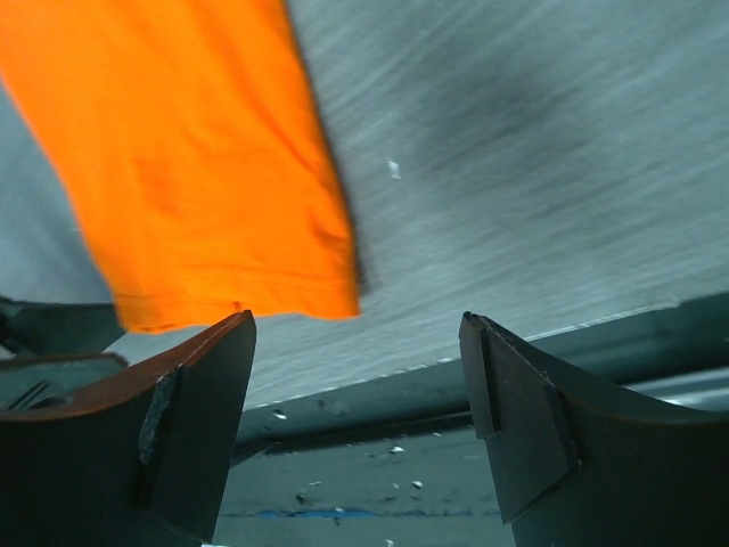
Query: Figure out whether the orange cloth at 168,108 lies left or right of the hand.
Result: It's left for the orange cloth at 168,108.
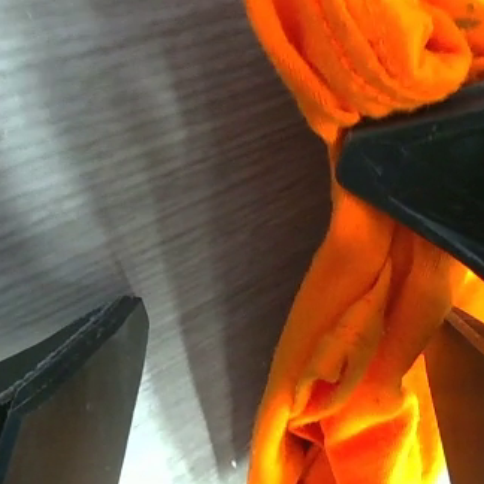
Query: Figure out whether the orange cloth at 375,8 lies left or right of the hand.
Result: It's right for the orange cloth at 375,8.
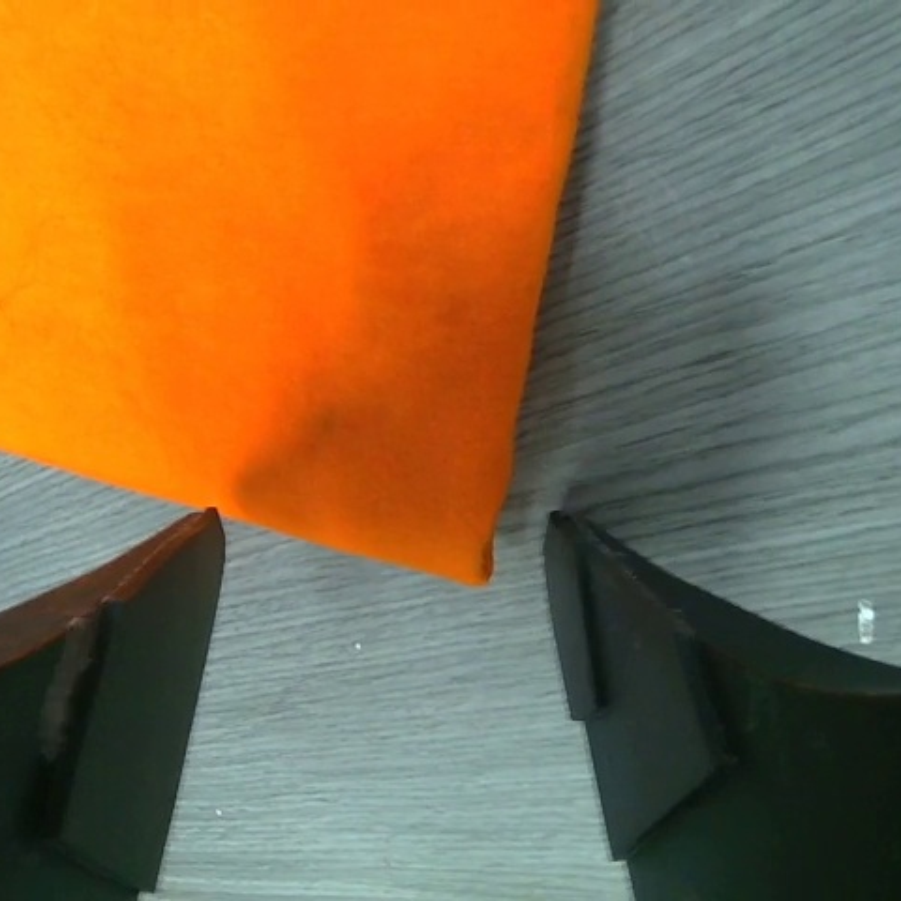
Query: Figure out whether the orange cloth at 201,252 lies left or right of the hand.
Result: It's left for the orange cloth at 201,252.
